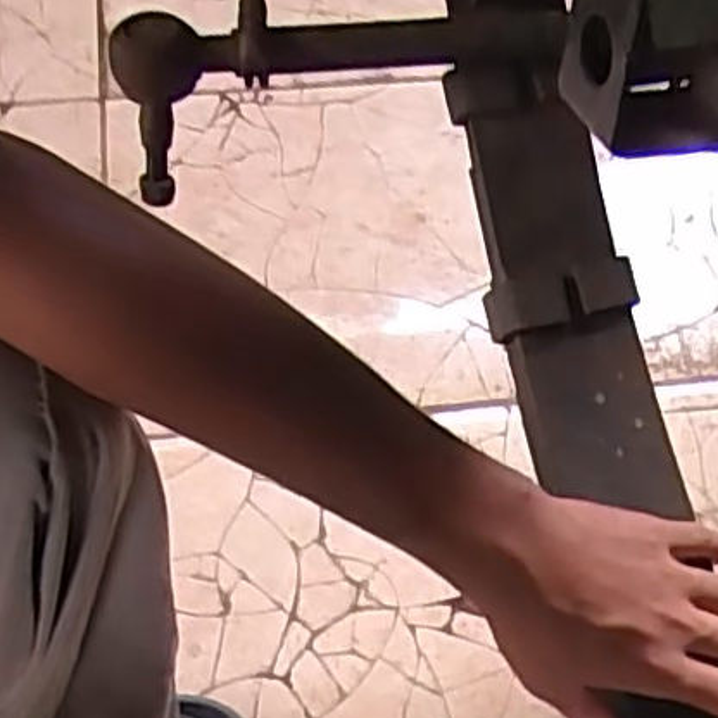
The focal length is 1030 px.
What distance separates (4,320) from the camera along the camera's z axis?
307 millimetres

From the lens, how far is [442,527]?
386 mm

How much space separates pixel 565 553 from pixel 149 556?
16.9cm

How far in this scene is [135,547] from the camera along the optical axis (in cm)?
41.4

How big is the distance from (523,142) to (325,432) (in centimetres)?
23.3

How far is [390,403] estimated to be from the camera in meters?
0.383

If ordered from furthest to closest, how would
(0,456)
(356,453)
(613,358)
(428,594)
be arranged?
1. (428,594)
2. (613,358)
3. (356,453)
4. (0,456)

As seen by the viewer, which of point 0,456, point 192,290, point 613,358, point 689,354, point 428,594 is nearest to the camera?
point 0,456

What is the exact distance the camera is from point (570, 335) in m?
0.512

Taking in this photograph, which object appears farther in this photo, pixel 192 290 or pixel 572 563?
pixel 572 563

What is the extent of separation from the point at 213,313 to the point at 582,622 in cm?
19.8

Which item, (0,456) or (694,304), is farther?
(694,304)

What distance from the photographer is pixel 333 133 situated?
3.403 feet

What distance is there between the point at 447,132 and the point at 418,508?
680 mm

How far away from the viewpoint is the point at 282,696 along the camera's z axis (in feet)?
2.339

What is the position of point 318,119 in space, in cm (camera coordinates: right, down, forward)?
(-3.9, -23.2, 102.0)

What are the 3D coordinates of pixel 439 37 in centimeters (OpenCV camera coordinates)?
(3.8, -15.3, 49.9)

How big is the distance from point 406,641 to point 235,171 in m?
0.477

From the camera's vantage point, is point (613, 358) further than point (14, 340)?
Yes

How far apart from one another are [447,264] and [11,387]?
2.181 feet

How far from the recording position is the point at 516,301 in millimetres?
526

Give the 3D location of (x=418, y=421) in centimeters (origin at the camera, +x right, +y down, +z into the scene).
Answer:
(2.3, 2.4, 39.2)

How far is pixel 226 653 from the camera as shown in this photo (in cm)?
72.8
